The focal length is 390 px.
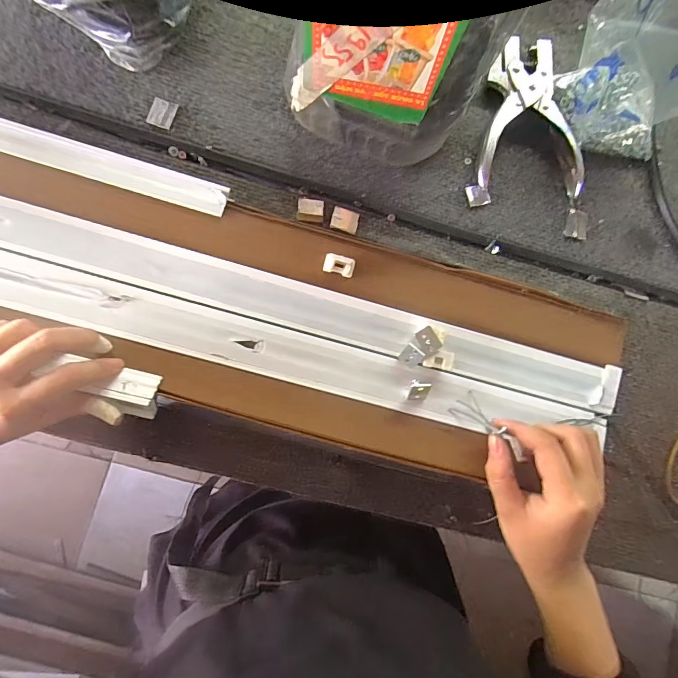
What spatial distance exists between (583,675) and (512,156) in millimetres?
429

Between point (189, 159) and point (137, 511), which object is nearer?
point (189, 159)

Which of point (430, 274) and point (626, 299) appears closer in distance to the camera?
point (430, 274)

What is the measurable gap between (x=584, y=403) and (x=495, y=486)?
0.116m

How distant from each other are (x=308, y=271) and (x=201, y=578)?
0.273 meters

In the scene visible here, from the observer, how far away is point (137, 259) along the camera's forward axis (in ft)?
1.011

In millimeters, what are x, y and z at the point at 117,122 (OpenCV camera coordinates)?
(-189, -184, 333)

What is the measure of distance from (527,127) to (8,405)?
46.5 centimetres

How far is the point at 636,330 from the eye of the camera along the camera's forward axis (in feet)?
1.228

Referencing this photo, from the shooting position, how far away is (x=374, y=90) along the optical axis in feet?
0.898

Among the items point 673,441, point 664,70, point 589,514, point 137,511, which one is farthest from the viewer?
point 137,511

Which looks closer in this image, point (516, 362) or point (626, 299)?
point (516, 362)

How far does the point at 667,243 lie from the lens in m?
0.377

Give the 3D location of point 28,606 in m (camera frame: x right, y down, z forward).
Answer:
(-0.894, 0.772, 1.127)

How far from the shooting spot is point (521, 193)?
0.369m

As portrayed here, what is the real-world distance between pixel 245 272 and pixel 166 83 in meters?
0.185

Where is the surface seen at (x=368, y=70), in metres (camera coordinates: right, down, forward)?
(0.019, -0.177, 0.257)

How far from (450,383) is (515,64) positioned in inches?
11.81

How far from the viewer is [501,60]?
14.26 inches

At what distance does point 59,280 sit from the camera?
0.990 ft

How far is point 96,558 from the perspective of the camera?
1.218 meters

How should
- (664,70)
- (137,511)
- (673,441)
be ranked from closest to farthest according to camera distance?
(664,70) < (673,441) < (137,511)

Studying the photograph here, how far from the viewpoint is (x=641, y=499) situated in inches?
14.21
